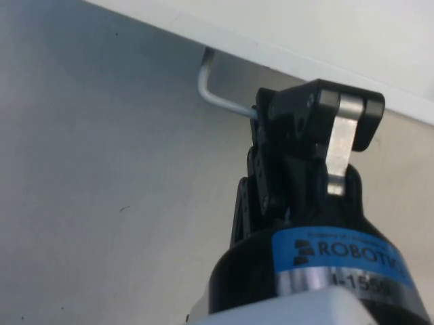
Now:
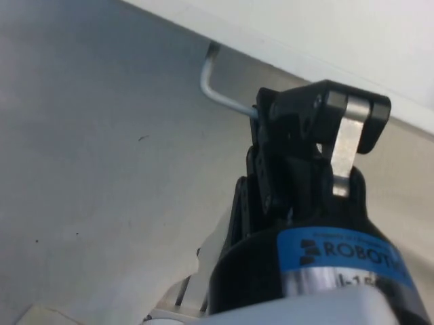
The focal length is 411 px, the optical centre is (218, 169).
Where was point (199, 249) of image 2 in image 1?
[187, 316]
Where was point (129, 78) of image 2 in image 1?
[107, 152]
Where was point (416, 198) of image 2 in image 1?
[403, 250]
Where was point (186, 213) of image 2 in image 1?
[172, 281]
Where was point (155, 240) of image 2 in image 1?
[142, 310]
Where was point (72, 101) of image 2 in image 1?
[51, 177]
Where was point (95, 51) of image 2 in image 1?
[71, 128]
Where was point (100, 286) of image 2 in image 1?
out of view
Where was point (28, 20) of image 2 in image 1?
[3, 103]
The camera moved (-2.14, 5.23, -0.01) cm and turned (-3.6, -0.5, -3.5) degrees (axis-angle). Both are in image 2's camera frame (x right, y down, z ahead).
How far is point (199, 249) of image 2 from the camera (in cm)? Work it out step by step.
In image 1: (187, 316)
Lens distortion: small
Without the rotation = (187, 316) rotated by (3.6, 0.5, 3.5) degrees = (183, 285)
Parallax in y = 285 − 249 = 36 px
Pixels from centre = 285 − 169 = 116 px
Depth = (focal length × move down − pixels from centre × move ahead) ÷ parallax = (411 × 5.23 − 116 × (-0.01)) ÷ 36 = (2149.53 − (-1.16)) ÷ 36 = 2150.69 ÷ 36 = 59.7 cm
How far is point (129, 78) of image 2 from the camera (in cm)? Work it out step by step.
In image 1: (107, 152)
Lens distortion: small
Without the rotation = (107, 152) rotated by (3.6, 0.5, 3.5) degrees = (112, 119)
Parallax in y = 119 − 78 = 41 px
Pixels from centre = 119 − 169 = -50 px
Depth = (focal length × move down − pixels from centre × move ahead) ÷ parallax = (411 × 5.23 − (-50) × (-0.01)) ÷ 41 = (2149.53 − 0.5) ÷ 41 = 2149.03 ÷ 41 = 52.4 cm
